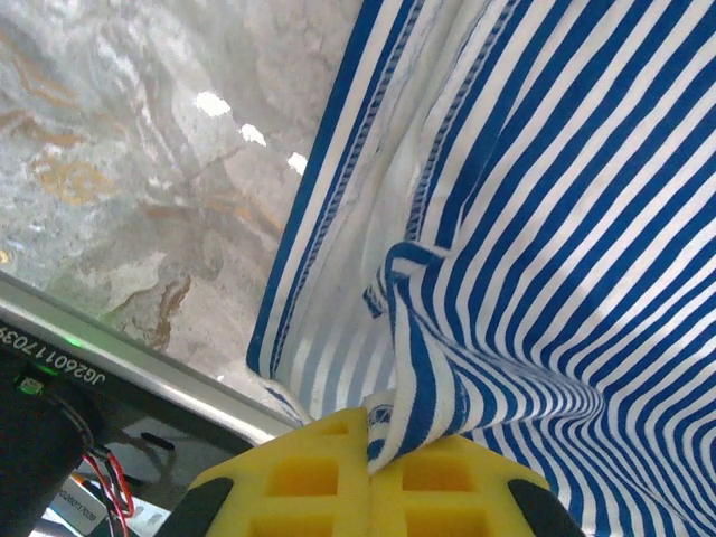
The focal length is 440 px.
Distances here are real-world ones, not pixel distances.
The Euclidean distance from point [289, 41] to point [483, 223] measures 75 mm.
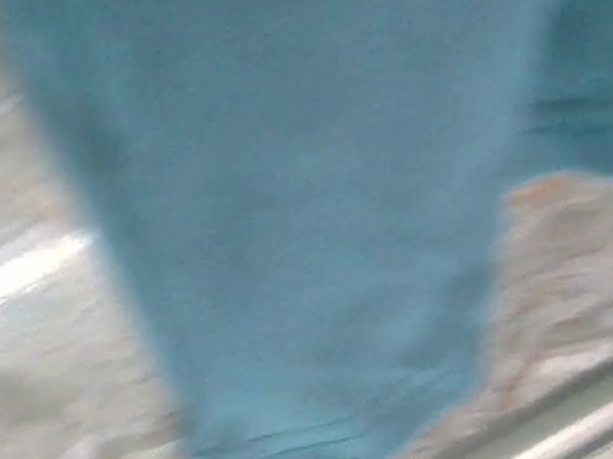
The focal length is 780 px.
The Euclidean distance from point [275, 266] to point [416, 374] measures 53 mm.
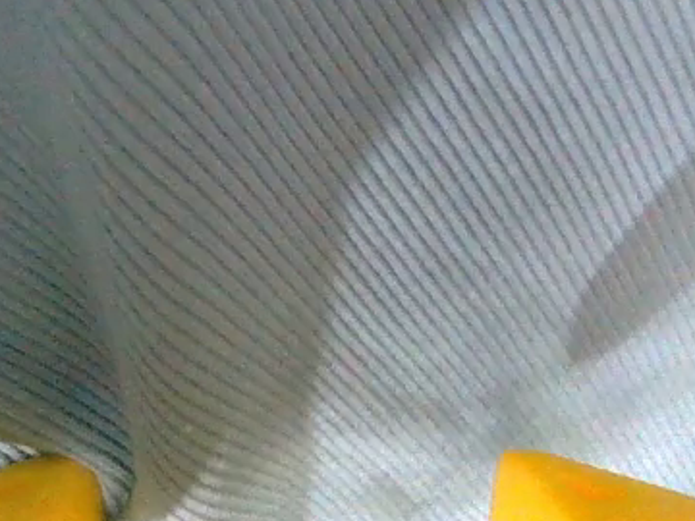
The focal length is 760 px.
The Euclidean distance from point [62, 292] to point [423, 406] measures 48 mm.
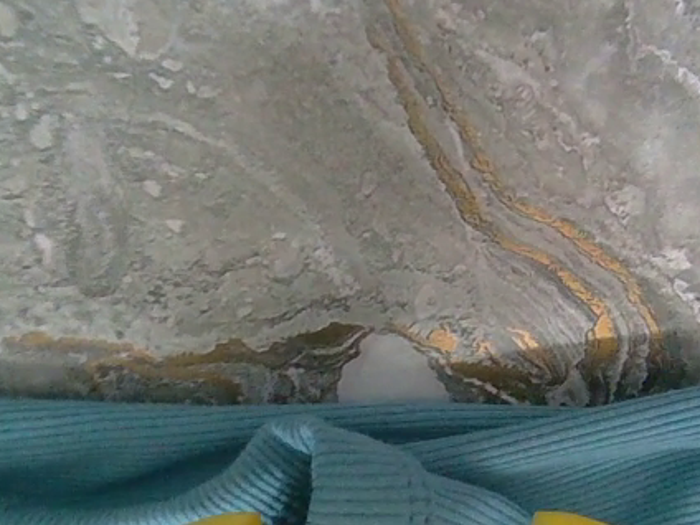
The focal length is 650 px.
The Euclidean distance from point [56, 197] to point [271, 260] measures 36 mm.
